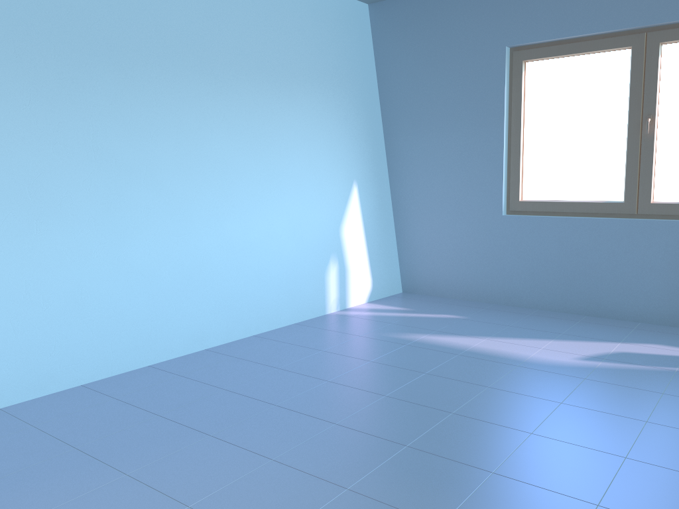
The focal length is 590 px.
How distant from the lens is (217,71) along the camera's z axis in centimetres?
370

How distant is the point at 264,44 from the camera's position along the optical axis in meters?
4.05

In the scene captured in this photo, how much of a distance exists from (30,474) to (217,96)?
2.40m

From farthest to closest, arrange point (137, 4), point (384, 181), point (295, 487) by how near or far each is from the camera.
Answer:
point (384, 181) → point (137, 4) → point (295, 487)

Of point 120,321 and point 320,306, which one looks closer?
point 120,321

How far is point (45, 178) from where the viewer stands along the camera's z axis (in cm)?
283

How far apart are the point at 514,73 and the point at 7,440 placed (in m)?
3.98

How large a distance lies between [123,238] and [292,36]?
2.04 m

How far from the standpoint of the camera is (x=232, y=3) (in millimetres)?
3831

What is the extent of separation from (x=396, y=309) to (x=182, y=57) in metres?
2.37

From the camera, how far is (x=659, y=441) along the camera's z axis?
2307 millimetres

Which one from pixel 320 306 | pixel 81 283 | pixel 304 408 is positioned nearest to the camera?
pixel 304 408

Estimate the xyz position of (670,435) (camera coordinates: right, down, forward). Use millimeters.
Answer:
(1322, 725, 2351)

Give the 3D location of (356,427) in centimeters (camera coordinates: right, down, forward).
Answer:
(7, 73, 248)

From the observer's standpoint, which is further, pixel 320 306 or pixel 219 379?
pixel 320 306

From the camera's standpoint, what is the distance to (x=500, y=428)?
245 cm

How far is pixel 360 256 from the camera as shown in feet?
15.6

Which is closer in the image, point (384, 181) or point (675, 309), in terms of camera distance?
point (675, 309)

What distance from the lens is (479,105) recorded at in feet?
15.0

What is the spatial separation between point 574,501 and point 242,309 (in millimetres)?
2418

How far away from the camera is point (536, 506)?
6.15 ft

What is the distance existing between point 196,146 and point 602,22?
9.28ft

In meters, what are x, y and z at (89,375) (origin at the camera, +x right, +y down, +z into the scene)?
(-1.30, 0.63, 3.07)
